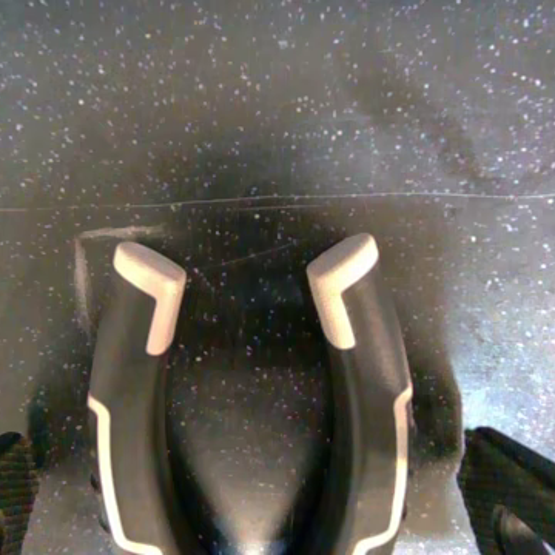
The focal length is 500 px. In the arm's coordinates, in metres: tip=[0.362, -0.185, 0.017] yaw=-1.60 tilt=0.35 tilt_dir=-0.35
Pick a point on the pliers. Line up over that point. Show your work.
Pliers: pixel (139, 384)
Where the gripper would land: (235, 453)
Error right in the image ≈ -0.017 m
Error up in the image ≈ 0.020 m
Image right, in the arm's axes = (cos(yaw), sin(yaw)) = (cos(-1.60), sin(-1.60)) = (-0.029, -1.000)
Image up, in the arm's axes = (-sin(yaw), cos(yaw)) = (1.000, -0.029)
Move = error right × image right + error up × image up = -0.017 × (-0.029, -1.000) + 0.020 × (1.000, -0.029) = (0.020, 0.016) m
New position = tip + move = (0.362, -0.185) + (0.020, 0.016) = (0.382, -0.169) m
Distance to move = √(0.020² + 0.016²) = 0.026 m
Lined up to begin with (within 0.02 m)? 0.026 ≥ 0.02, so no
